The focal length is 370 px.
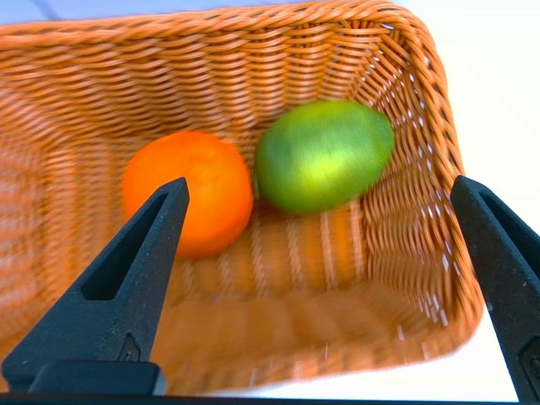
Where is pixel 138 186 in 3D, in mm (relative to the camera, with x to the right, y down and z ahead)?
(-71, -9, 201)

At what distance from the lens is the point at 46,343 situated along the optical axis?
0.066m

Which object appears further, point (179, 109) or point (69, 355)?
point (179, 109)

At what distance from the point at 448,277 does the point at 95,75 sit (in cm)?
22.7

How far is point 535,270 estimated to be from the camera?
0.274ft

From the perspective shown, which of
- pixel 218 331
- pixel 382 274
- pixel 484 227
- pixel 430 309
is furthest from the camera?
pixel 382 274

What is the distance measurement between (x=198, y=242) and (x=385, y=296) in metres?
0.115

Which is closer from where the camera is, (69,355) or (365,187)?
(69,355)

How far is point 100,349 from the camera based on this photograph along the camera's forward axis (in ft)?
0.213

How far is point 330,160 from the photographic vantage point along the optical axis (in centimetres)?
22.0

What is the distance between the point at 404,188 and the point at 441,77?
0.064m

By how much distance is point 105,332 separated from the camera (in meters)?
0.068

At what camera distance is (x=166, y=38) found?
0.206m

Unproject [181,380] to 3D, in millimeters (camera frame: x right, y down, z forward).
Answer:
(-41, 83, 170)

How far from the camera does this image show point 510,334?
83mm

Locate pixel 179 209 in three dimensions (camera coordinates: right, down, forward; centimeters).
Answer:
(-2.8, 0.2, 11.4)

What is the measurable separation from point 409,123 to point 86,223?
0.226 m

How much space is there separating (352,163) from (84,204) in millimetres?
190

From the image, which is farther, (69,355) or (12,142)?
(12,142)

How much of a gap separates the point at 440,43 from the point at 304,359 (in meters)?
0.274

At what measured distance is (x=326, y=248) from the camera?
25.7cm

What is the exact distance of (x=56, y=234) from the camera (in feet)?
0.856

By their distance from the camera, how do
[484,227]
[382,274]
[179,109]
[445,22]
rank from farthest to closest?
[445,22] → [179,109] → [382,274] → [484,227]
